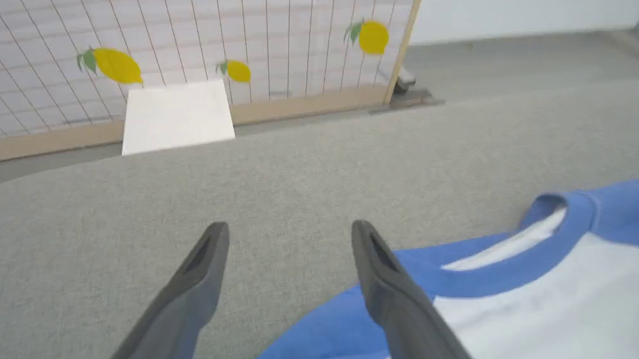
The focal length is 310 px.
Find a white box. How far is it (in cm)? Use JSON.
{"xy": [178, 114], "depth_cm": 67.0}
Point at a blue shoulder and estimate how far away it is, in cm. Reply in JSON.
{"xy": [317, 333], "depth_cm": 18.0}
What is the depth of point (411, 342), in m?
0.077
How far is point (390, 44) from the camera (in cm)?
77.2
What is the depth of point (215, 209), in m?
0.249
